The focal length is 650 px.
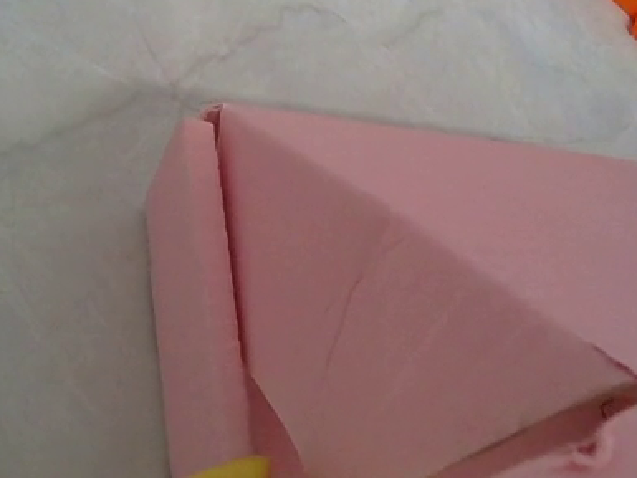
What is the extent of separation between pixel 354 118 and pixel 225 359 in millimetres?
116

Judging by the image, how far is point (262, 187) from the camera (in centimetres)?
11.3

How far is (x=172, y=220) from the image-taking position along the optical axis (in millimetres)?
133

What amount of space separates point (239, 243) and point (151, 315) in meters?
0.04

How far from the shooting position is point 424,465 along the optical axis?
0.241 feet

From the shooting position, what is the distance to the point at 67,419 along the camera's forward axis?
5.25 inches

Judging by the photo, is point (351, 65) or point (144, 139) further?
point (351, 65)

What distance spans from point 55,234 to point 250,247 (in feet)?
0.19

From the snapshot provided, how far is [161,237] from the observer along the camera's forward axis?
0.464 feet

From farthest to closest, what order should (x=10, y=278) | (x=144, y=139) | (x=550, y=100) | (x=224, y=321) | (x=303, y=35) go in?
(x=550, y=100) > (x=303, y=35) > (x=144, y=139) > (x=10, y=278) > (x=224, y=321)

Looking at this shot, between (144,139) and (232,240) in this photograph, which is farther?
(144,139)

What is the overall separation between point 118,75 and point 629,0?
0.27 m

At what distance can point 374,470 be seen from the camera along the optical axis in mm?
81

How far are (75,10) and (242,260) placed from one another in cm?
10.0

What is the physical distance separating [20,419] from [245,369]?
52 mm

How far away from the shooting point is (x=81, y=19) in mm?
172

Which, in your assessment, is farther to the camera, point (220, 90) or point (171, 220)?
point (220, 90)

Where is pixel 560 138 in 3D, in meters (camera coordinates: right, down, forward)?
(0.095, -0.040, 0.259)

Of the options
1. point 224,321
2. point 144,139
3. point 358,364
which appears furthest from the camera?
point 144,139

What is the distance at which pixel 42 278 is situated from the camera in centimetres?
14.2

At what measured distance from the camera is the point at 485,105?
24.3 centimetres

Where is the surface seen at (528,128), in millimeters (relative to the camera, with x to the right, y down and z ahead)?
(80, -42, 251)

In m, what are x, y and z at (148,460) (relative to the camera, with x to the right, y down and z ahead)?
(-0.037, 0.048, 0.138)
